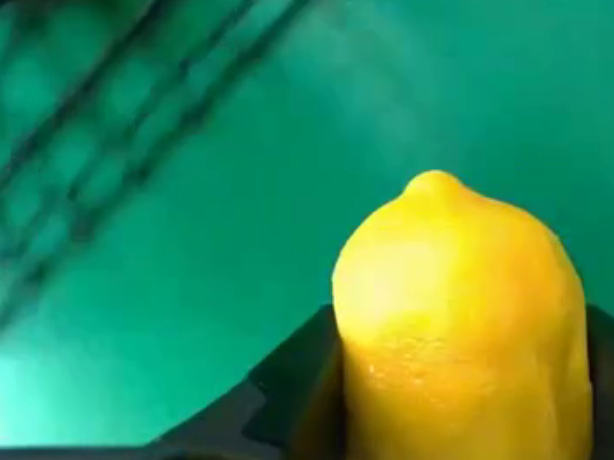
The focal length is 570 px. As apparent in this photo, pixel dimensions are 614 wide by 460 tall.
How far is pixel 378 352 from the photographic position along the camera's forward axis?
0.084 m

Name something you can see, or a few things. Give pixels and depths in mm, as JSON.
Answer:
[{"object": "lemon", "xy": [459, 357], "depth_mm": 78}]

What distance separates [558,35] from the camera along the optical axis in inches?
5.49

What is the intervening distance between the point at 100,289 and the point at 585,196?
0.483 ft

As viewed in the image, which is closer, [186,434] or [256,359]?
[186,434]

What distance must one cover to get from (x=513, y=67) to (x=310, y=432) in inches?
4.47

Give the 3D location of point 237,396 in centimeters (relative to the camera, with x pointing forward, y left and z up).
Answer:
(7.2, 0.8, -2.0)

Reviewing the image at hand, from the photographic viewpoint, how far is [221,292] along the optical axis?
176mm

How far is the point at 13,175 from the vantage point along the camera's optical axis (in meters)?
0.198

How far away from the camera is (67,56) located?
0.189 meters

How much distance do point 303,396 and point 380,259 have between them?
0.026 meters

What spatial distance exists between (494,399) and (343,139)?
0.099m

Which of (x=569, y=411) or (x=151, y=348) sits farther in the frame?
(x=151, y=348)

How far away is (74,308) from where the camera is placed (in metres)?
0.193

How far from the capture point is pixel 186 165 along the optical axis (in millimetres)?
178

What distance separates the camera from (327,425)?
0.081 meters

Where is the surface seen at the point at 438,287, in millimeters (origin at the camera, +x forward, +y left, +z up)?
(81, -19, -8)

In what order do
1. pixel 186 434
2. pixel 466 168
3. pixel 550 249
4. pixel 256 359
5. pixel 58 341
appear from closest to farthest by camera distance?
pixel 186 434 < pixel 550 249 < pixel 466 168 < pixel 256 359 < pixel 58 341
